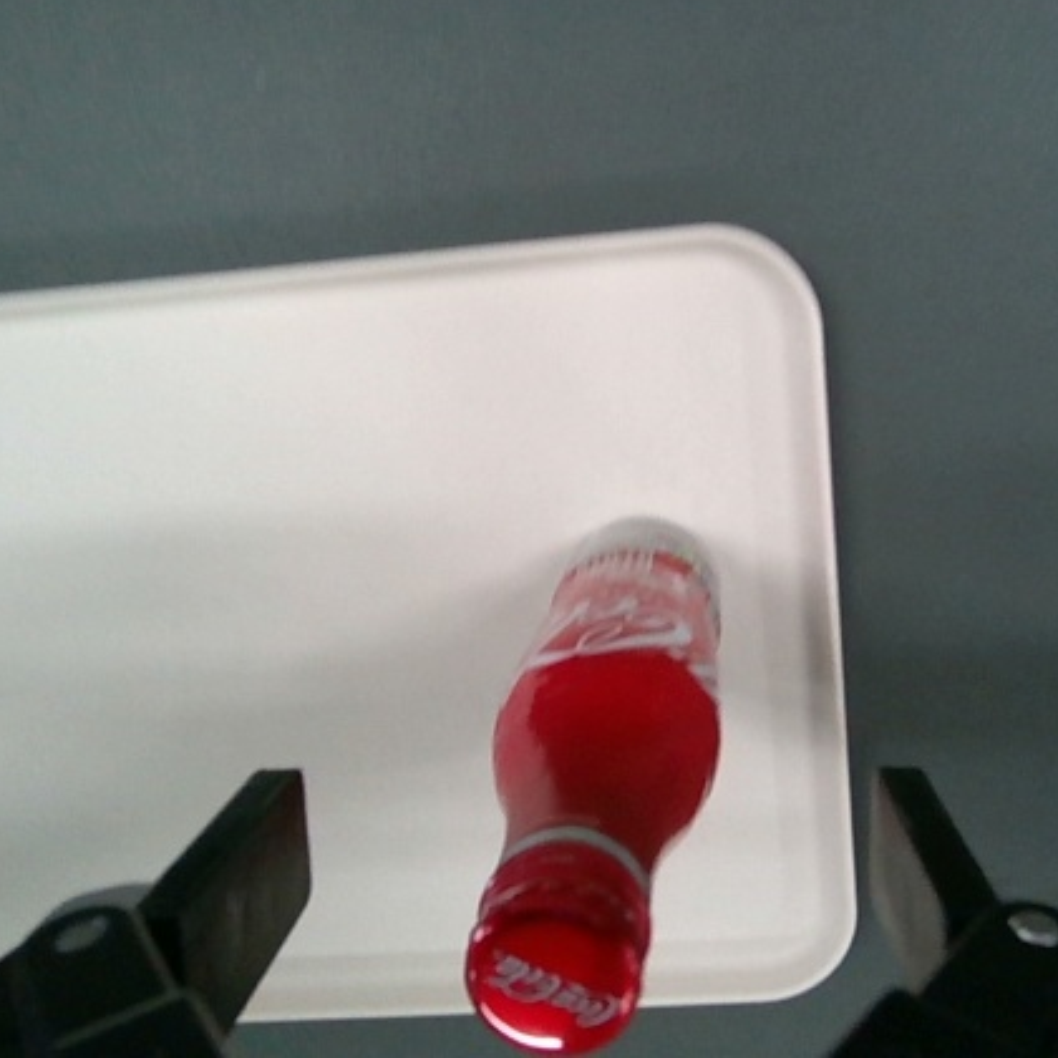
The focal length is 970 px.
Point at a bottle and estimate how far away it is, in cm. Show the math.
Position in the image: (610, 716)
Edges: (494, 751), (692, 817)
Size in pixels = sqrt((692 - 494)^2 + (817 - 751)^2) = 209 px
True size: about 4.1 cm
Depth = focal length * true size / size in pixels = 970 * 4.1 / 209 = 19.0 cm
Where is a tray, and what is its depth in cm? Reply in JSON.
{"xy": [167, 540], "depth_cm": 31.2}
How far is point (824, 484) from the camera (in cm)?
29.9
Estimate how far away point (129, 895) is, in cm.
32.8
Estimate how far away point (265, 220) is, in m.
0.29
